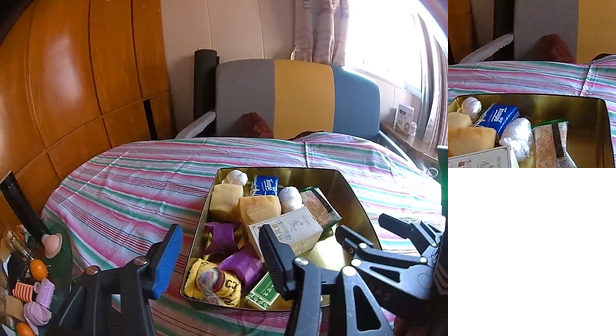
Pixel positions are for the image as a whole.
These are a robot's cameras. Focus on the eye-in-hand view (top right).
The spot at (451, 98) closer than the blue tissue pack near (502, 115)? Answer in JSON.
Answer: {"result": false}
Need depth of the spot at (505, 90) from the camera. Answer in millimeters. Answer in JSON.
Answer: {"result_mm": 436}
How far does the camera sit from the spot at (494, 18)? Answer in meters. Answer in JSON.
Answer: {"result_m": 1.183}
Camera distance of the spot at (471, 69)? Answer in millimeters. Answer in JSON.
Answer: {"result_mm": 594}
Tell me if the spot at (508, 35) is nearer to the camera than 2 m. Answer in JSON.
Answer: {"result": true}
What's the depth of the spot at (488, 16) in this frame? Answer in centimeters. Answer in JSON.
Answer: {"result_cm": 138.1}
